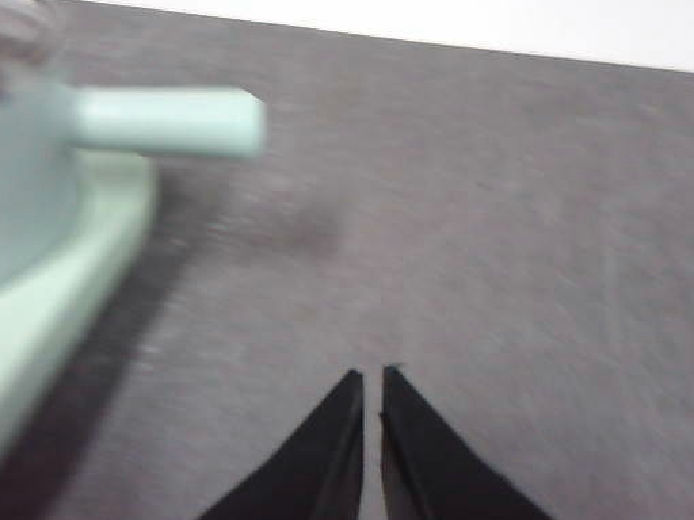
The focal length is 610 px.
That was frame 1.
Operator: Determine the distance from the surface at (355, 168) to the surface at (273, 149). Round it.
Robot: About 3 inches.
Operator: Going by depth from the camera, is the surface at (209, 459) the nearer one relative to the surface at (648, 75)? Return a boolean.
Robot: True
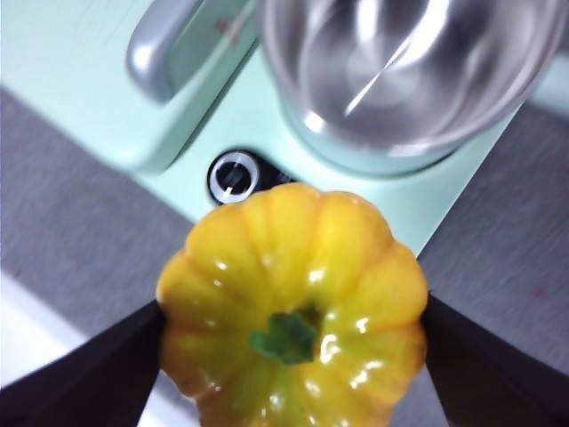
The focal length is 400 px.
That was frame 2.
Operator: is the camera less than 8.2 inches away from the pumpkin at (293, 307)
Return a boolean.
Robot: True
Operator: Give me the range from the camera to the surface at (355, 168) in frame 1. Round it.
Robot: About 18 inches.
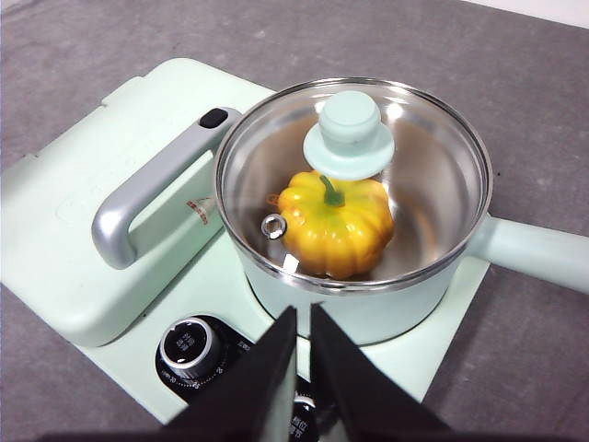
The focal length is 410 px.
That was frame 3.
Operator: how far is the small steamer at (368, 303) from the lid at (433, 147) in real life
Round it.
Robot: About 4 inches.
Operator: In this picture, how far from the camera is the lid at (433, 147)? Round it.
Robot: About 10 inches.
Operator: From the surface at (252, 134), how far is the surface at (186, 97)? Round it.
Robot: About 6 inches.
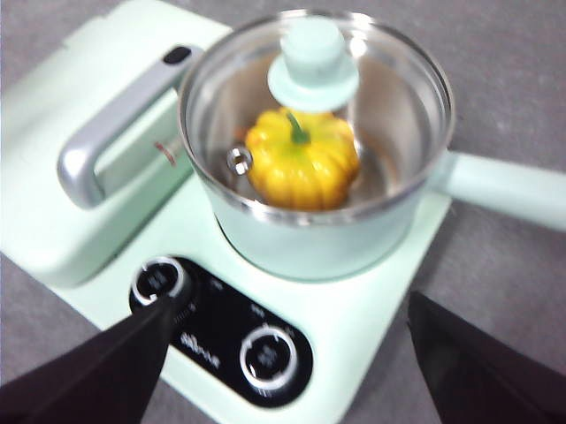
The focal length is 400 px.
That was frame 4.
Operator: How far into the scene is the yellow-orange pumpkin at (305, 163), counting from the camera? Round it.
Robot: About 10 inches.
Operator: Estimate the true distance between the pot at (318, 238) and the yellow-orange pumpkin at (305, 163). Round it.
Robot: About 3 inches.
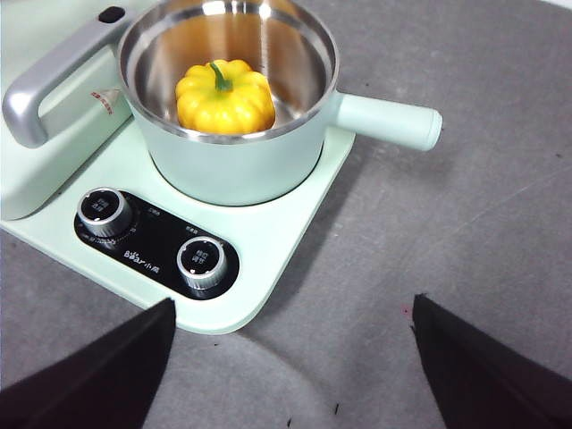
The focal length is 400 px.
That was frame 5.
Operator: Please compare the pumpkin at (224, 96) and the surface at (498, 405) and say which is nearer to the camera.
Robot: The surface at (498, 405).
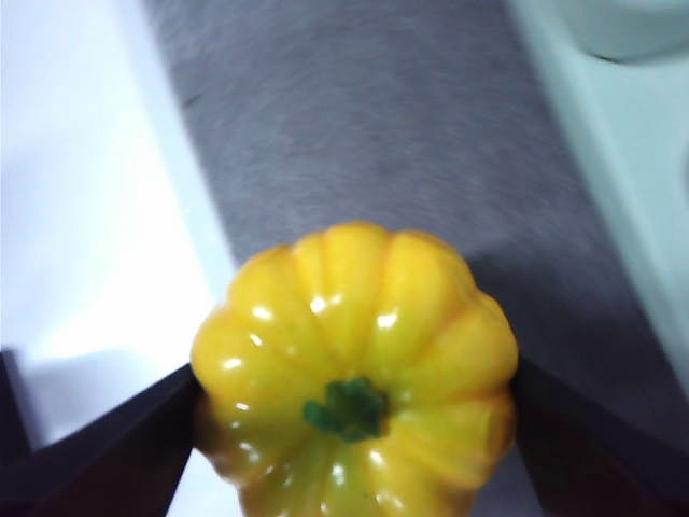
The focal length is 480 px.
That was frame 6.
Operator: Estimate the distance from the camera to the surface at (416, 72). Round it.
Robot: About 8 inches.
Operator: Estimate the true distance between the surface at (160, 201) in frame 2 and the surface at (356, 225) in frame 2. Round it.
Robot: About 11 inches.
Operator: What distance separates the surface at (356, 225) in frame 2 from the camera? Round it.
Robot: About 4 inches.
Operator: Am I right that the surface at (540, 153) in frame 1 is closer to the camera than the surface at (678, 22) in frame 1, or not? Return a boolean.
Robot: True
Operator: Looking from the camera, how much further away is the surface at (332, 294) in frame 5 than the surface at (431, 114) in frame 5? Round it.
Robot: About 2 inches.
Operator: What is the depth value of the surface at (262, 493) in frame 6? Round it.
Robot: About 4 inches.
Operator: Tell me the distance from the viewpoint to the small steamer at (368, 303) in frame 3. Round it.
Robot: About 8 inches.
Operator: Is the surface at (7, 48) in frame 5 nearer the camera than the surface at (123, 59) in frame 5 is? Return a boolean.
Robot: False
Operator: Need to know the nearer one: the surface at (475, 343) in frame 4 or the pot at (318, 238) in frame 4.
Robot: The surface at (475, 343) in frame 4.
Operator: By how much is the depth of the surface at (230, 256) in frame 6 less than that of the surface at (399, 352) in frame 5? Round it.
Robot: 4 inches.
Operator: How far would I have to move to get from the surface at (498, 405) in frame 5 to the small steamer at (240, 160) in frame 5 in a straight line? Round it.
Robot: About 9 inches.
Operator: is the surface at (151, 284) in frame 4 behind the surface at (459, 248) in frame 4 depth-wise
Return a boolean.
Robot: False
